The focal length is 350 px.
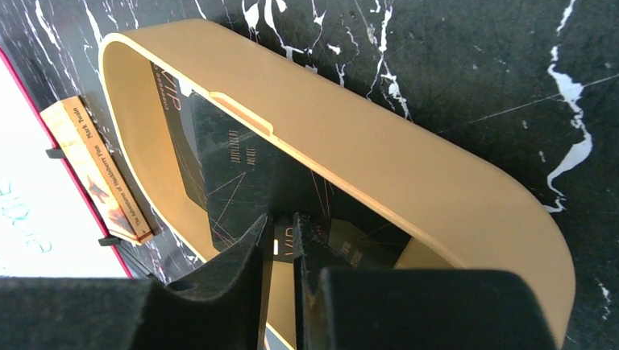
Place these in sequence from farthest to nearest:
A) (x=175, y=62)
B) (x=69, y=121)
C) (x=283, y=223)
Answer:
1. (x=69, y=121)
2. (x=283, y=223)
3. (x=175, y=62)

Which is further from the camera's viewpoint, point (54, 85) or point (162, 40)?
point (54, 85)

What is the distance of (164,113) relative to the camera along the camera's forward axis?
0.163 m

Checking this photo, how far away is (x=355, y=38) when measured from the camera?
4.31 inches

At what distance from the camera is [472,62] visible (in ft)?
0.296

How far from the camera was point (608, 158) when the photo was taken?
0.080 meters

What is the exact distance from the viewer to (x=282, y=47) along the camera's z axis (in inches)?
5.19

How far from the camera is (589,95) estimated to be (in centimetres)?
7.7

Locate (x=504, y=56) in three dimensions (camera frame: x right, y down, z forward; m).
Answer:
(0.047, -0.028, 0.085)

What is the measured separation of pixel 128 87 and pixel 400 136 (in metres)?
0.128

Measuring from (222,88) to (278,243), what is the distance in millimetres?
73

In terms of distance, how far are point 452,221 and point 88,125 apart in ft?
1.282

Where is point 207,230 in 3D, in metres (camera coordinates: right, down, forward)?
(-0.053, 0.029, 0.181)

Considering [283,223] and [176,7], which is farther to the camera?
[176,7]

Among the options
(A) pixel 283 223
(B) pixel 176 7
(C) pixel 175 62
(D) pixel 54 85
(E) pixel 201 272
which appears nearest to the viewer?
(E) pixel 201 272

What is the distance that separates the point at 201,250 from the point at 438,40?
0.457ft

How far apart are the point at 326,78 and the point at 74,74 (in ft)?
1.054

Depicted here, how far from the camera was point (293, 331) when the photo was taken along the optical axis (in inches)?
5.86

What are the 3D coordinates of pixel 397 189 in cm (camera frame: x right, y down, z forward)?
(1.9, 0.3, 7.7)

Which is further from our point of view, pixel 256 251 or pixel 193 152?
pixel 193 152

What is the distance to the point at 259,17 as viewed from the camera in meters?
0.133

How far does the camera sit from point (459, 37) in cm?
9.0

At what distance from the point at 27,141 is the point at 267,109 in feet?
1.599
